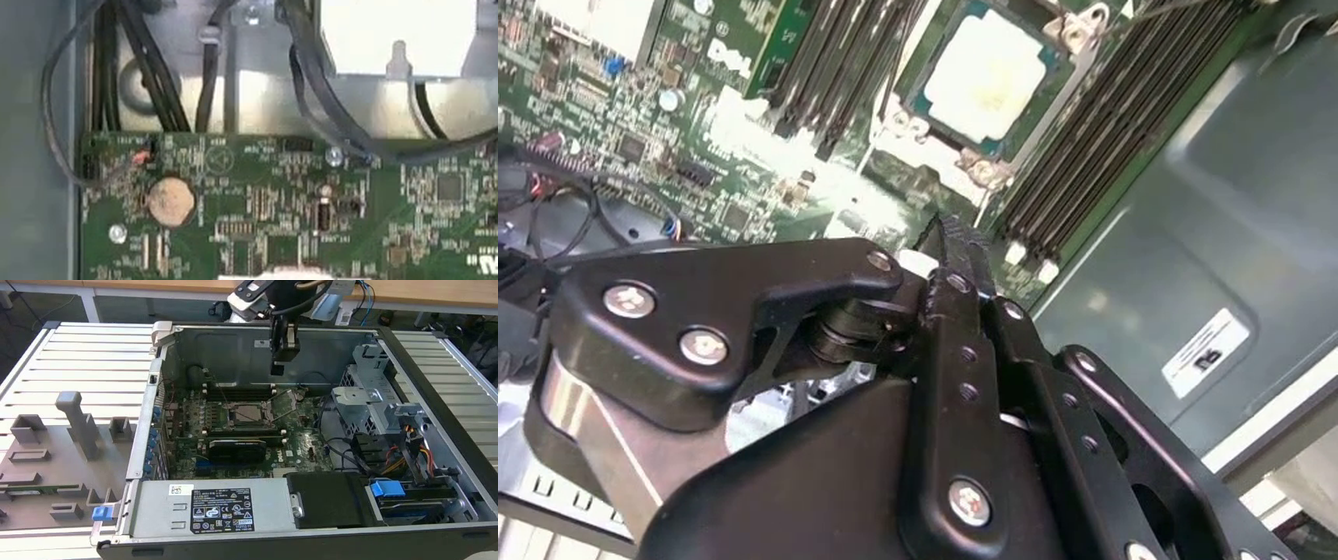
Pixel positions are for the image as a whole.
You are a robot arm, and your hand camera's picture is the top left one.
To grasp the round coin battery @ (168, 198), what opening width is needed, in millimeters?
21 millimeters
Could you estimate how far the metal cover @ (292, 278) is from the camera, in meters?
0.266 meters
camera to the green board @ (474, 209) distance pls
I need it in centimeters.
26.8 centimeters
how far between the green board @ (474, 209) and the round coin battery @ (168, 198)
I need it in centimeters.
13.5 centimeters
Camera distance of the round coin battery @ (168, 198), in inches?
10.1 inches
